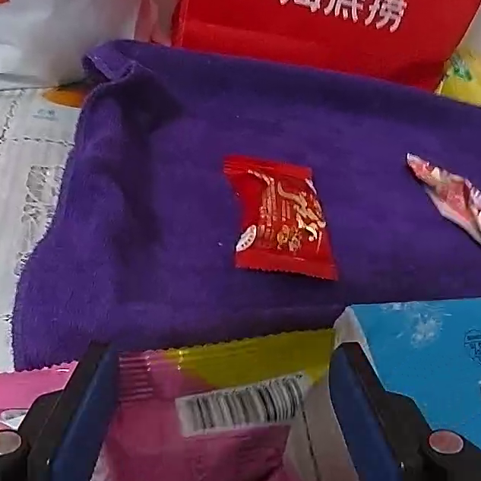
closest to lens, the red snack packet at column 285, row 235 or the purple cloth: purple cloth
grip width for the red snack packet at column 285, row 235 (centimetres): 4.3
distance from the red snack packet at column 285, row 235 to the purple cloth at column 133, row 262 (centimetres): 7.7
